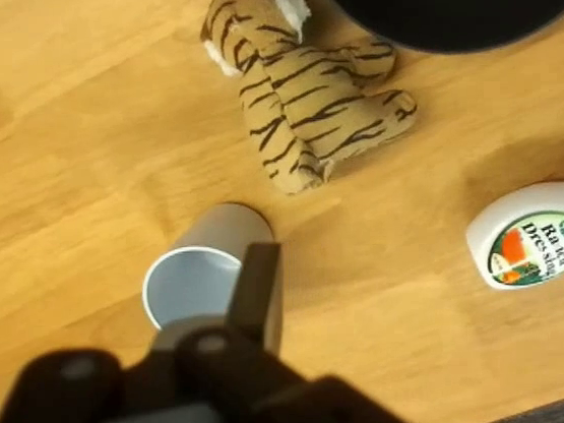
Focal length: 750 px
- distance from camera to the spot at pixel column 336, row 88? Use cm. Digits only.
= 40.6
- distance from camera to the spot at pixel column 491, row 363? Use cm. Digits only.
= 55.5
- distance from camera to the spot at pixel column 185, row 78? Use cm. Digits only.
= 49.5
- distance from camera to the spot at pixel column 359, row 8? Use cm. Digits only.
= 39.6
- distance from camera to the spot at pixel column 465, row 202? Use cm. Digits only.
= 49.8
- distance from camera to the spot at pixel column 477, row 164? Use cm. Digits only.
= 48.4
